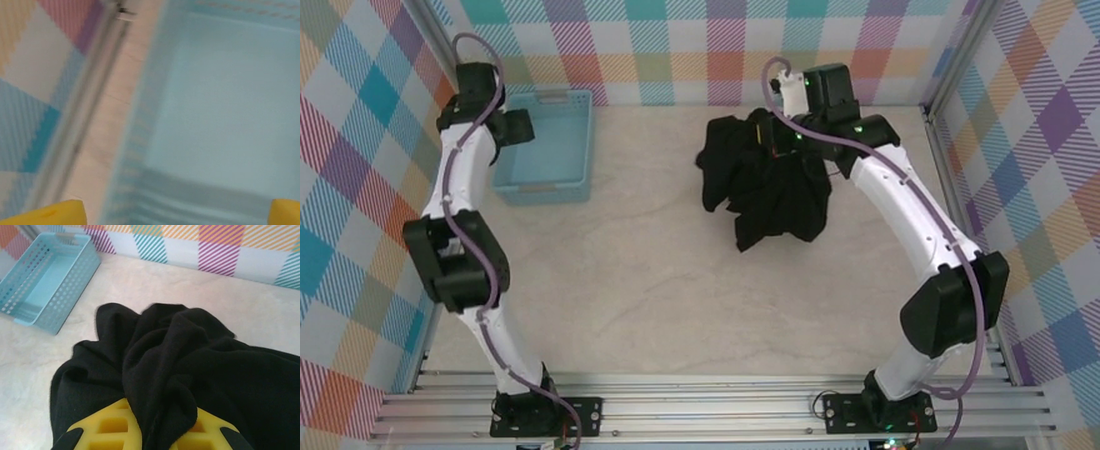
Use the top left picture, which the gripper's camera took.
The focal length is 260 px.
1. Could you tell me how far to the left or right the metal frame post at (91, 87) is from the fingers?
Left 11.1 cm
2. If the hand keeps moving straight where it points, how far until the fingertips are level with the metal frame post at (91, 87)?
Approximately 26.2 cm
